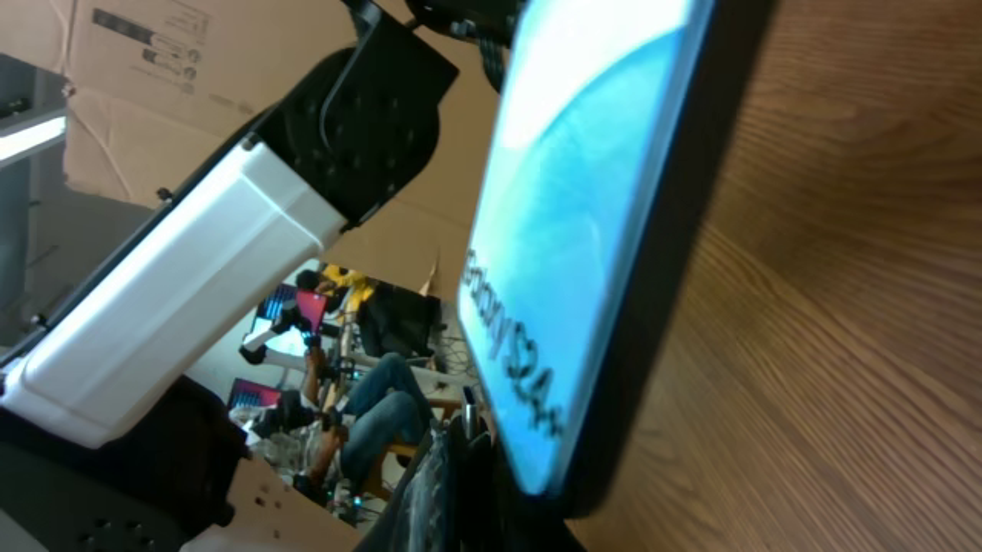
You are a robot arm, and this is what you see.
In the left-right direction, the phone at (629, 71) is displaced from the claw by 1.6 centimeters to the right.
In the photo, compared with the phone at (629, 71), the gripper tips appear lower.
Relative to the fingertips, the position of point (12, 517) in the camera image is lower.
